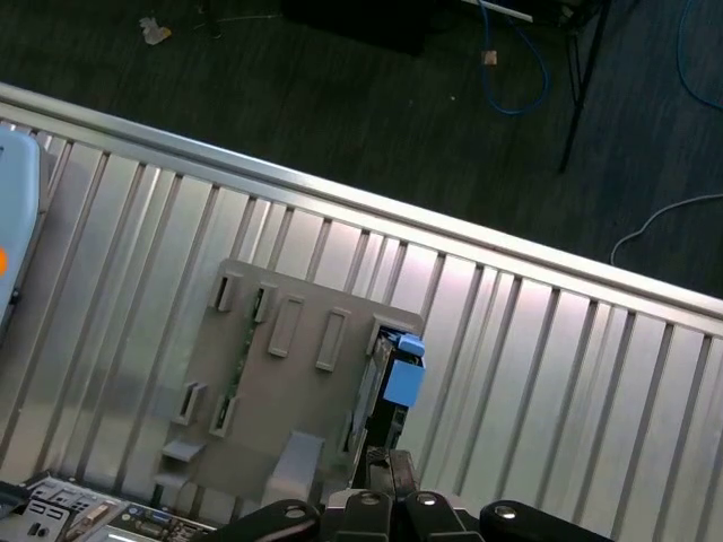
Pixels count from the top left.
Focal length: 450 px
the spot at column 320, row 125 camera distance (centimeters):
129.3
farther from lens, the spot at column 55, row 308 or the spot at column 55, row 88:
spot at column 55, row 88
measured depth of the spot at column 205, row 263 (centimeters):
44.5
